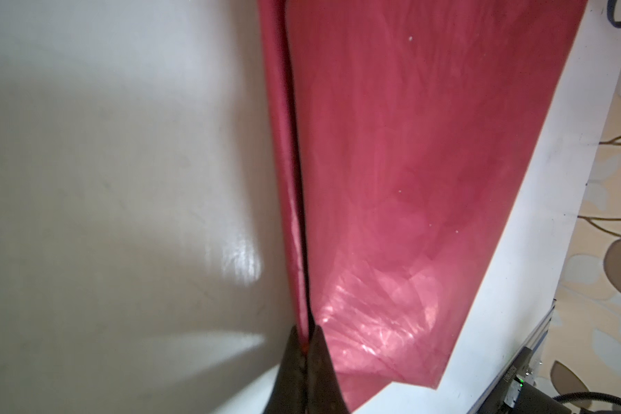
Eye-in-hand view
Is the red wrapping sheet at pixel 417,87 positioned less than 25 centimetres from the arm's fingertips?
Yep.
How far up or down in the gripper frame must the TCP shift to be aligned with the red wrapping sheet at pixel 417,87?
Up 8.6 centimetres.
